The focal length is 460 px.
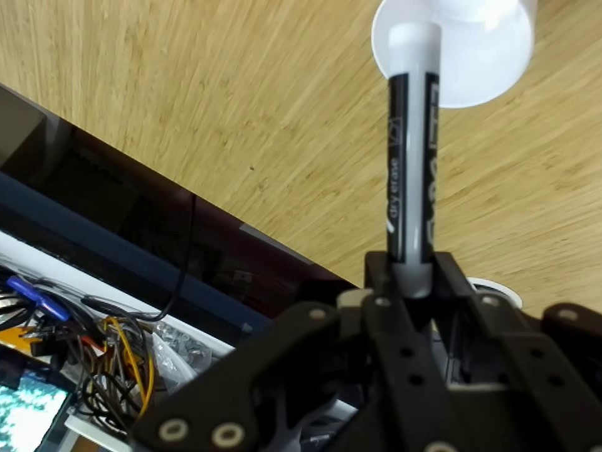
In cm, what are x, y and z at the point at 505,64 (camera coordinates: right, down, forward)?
(9.5, -7.5, 20.9)

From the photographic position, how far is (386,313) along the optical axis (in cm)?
12.1

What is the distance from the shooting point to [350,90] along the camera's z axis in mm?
359

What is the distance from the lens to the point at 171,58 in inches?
15.88

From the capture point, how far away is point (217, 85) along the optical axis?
1.344ft

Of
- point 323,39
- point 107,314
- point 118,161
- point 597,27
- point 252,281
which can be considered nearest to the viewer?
point 597,27

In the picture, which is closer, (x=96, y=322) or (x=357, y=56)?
(x=357, y=56)

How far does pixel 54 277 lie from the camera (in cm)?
69.3

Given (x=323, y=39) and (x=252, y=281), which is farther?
(x=252, y=281)

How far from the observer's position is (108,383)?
0.835 m

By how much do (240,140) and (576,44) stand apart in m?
0.302

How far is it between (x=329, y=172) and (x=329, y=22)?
0.553 feet

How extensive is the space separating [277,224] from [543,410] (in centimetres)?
52.0

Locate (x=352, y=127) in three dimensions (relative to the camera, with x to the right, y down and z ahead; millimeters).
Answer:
(45, -85, 394)

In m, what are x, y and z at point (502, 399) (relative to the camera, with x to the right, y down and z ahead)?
(0.041, 0.035, 0.090)

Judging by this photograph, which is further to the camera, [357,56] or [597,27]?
[357,56]

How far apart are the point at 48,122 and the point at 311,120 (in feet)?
1.726

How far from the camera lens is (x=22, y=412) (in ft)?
16.077

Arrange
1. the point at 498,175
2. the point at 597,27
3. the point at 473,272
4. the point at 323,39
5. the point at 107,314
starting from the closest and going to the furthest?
the point at 597,27 < the point at 323,39 < the point at 498,175 < the point at 473,272 < the point at 107,314

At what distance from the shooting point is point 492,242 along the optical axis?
18.30 inches

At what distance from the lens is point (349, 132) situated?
402mm

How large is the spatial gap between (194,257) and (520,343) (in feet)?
3.769

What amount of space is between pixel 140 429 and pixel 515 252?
460 millimetres
